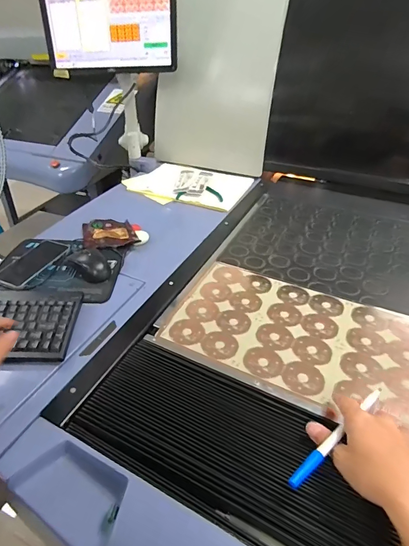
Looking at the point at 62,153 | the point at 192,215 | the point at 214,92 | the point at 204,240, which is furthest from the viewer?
the point at 62,153

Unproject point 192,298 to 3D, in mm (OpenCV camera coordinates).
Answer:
(-26, 45, 659)

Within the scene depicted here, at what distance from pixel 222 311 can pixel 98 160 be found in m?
1.321

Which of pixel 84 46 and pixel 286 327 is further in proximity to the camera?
pixel 84 46

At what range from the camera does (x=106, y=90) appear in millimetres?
1821

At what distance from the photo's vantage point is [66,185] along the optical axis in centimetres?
173.7

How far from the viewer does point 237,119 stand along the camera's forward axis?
1093 millimetres

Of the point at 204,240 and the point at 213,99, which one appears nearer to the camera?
the point at 204,240

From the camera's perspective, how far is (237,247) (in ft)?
2.631

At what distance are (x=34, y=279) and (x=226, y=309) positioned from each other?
37.4 centimetres

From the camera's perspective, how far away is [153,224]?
88.2 cm

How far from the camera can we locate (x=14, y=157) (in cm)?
165.0

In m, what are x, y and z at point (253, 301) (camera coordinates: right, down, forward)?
(0.083, 0.050, 0.665)

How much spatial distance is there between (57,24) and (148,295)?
2.747 feet

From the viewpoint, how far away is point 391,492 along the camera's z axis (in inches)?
13.25

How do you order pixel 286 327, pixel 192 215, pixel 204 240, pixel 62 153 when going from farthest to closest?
1. pixel 62 153
2. pixel 192 215
3. pixel 204 240
4. pixel 286 327

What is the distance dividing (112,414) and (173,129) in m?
0.953

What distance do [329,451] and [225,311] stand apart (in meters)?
0.279

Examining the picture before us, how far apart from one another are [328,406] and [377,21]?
1.945m

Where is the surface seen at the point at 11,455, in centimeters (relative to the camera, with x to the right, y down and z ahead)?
(-23.1, 21.8, 40.7)

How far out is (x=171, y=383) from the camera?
0.515m

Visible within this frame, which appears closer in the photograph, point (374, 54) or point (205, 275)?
point (205, 275)

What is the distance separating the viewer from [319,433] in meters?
0.442
